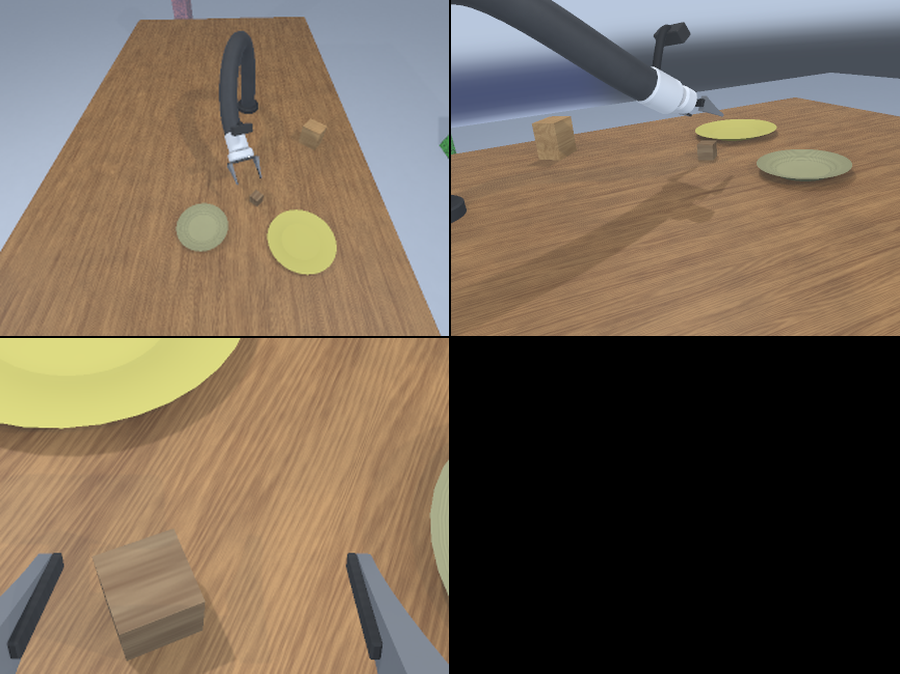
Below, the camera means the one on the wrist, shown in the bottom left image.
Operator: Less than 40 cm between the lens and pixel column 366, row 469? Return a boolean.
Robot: True
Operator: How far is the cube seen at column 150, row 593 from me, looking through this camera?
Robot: 20.1 cm
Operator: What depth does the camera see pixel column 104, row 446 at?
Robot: 26.7 cm
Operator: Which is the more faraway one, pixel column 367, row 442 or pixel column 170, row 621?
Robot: Pixel column 367, row 442
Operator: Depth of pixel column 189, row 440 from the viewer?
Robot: 27.2 cm
